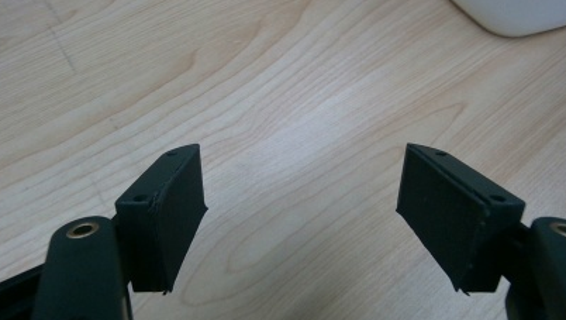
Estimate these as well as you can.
Give me the range from the camera to pixel (x=362, y=150).
Answer: 15.8 cm.
Give me the range from the camera to pixel (x=410, y=148).
Answer: 9.9 cm.
Give me the range from the camera to pixel (x=392, y=61).
Answer: 19.0 cm.
Give me the range from the camera to pixel (x=375, y=186).
Answer: 14.8 cm.
Give me the range from the camera to pixel (x=271, y=291).
Answer: 12.5 cm.
Give me the range from the camera to pixel (x=386, y=224).
Answer: 13.9 cm.
distance from camera to pixel (x=385, y=223)?
Answer: 13.9 cm.
What's the length of the vector from pixel (x=385, y=223) to pixel (x=392, y=61)?
Answer: 10.5 cm.
